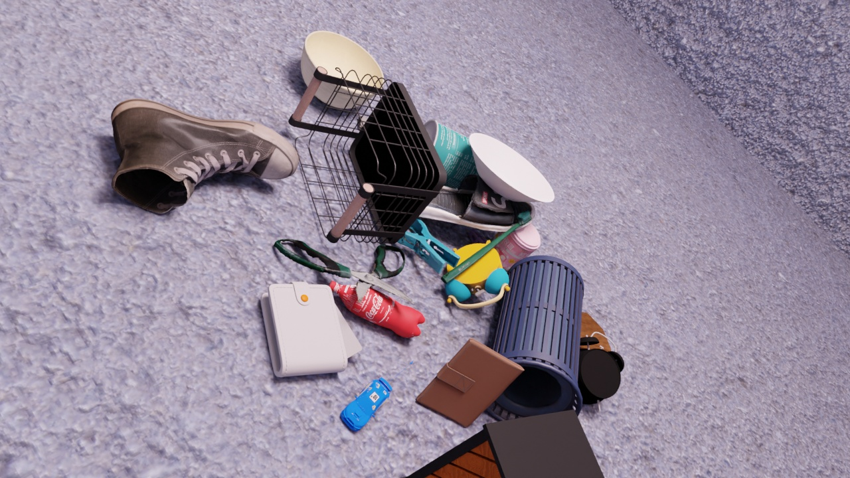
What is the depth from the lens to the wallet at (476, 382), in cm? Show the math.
Opposite edges: (498, 353), (439, 414)
True size parallel to the image plane ≈ 11.0 cm
Size in the image = √((498 - 439)² + (414 - 353)²) = 85 px
Focal length ≈ 610 px
Distance = focal length × true size / size in the image = 610 × 11.0 / 85 = 78.9 cm
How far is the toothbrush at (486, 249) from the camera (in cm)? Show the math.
Opposite edges: (443, 281), (530, 212)
True size parallel to the image plane ≈ 17.4 cm
Size in the image = √((530 - 443)² + (281 - 212)²) = 111 px
Distance = focal length × true size / size in the image = 610 × 17.4 / 111 = 95.6 cm
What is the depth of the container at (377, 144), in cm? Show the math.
Opposite edges: (367, 75), (367, 242)
True size parallel to the image plane ≈ 24.4 cm
Size in the image = 242 - 75 = 167 px
Distance = focal length × true size / size in the image = 610 × 24.4 / 167 = 89.1 cm
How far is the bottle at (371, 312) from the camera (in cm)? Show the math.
Opposite edges: (329, 285), (420, 328)
True size parallel to the image plane ≈ 13.6 cm
Size in the image = √((420 - 329)² + (328 - 285)²) = 101 px
Distance = focal length × true size / size in the image = 610 × 13.6 / 101 = 82.1 cm
